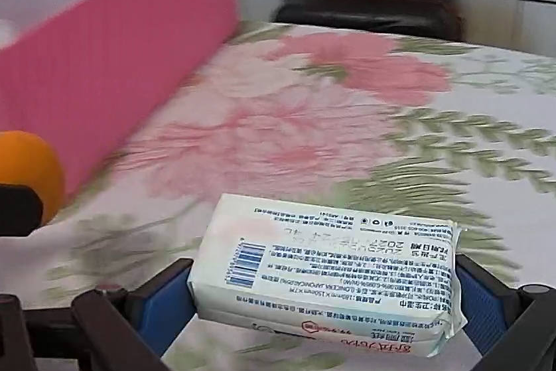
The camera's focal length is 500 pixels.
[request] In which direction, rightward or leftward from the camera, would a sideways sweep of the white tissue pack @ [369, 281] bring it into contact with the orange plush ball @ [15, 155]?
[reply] leftward
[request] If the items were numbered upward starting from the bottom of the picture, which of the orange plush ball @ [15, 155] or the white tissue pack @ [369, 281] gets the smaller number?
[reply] the white tissue pack
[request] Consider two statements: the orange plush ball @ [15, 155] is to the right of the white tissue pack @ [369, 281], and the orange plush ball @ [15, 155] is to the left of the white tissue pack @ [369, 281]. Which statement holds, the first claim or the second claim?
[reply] the second claim
